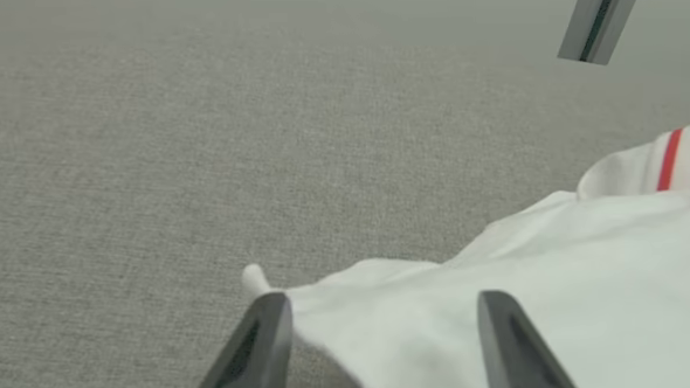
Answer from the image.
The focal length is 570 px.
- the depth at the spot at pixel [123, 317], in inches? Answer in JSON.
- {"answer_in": 7.1}
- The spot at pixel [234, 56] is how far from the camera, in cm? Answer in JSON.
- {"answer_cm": 34.6}
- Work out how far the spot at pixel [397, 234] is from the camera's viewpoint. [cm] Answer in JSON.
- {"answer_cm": 22.1}
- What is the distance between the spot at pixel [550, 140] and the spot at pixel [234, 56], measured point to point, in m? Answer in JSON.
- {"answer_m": 0.183}
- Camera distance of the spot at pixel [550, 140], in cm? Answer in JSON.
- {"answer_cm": 29.2}
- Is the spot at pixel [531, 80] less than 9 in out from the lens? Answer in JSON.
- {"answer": false}
